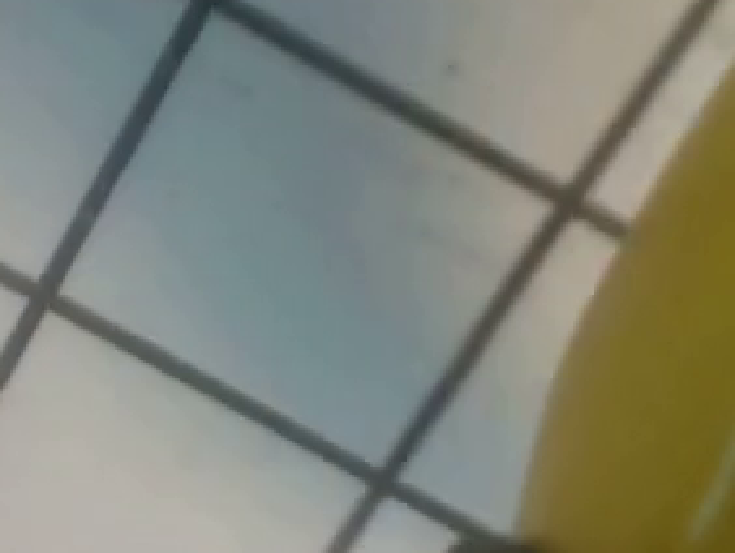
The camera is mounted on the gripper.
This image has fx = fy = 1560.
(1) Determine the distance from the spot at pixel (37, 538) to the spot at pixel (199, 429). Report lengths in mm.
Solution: Roughly 26mm.
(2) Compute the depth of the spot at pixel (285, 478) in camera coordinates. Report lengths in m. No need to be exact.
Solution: Roughly 0.20m.
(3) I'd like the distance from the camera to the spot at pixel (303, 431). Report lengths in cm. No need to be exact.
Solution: Roughly 20cm.
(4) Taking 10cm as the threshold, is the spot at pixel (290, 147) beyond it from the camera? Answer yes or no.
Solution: yes
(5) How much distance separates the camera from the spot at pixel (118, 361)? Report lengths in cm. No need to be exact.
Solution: Approximately 19cm.
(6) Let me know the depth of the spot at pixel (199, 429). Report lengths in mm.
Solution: It's 197mm away.
